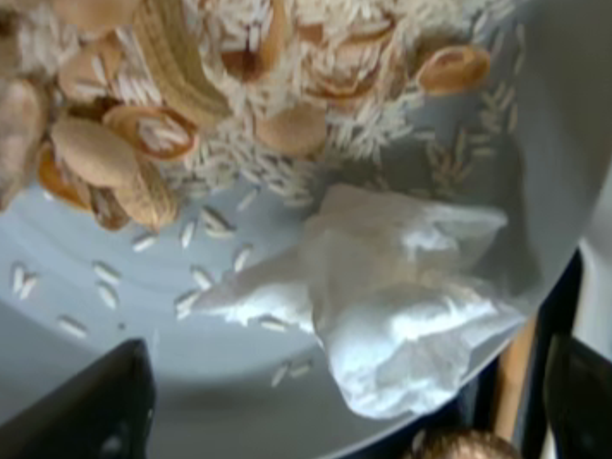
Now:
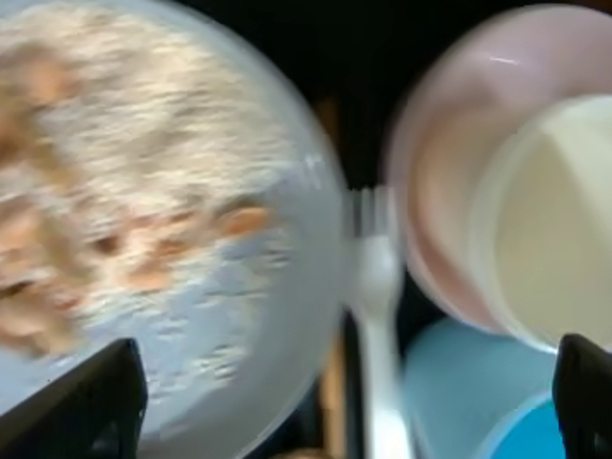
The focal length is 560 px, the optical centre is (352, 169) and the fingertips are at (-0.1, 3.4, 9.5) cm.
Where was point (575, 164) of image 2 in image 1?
out of view
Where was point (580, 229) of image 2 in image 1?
out of view
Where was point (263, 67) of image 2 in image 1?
out of view
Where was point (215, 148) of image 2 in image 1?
out of view
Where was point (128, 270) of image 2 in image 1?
[268, 113]
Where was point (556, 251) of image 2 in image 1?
out of view
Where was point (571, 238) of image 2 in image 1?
out of view
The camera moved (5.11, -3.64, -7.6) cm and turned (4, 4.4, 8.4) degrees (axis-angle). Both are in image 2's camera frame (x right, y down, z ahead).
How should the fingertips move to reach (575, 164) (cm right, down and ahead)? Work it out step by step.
Same point in image 1: out of view, so can't triangulate
Depth ~ 16.6 cm
Right of the camera = (x - centre x) * depth / focal length = (575 - 352) * 16.6 / 560 = 6.6 cm
Down from the camera = (y - centre y) * depth / focal length = (164 - 169) * 16.6 / 560 = -0.1 cm
From the fingertips = (right, down, depth) - fingertips = (6.6, -0.1, 16.6) - (-0.1, 3.4, 9.5) = (6.7, -3.5, 7.1) cm
Between the fingers? no
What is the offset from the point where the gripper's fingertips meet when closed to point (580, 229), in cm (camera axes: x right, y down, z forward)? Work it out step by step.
Same point in image 1: out of view, so can't triangulate
Depth ~ 17.0 cm
Right of the camera = (x - centre x) * depth / focal length = (580 - 352) * 17.0 / 560 = 6.9 cm
Down from the camera = (y - centre y) * depth / focal length = (229 - 169) * 17.0 / 560 = 1.8 cm
From the fingertips = (right, down, depth) - fingertips = (6.9, 1.8, 17.0) - (-0.1, 3.4, 9.5) = (7.0, -1.6, 7.5) cm
Between the fingers? no
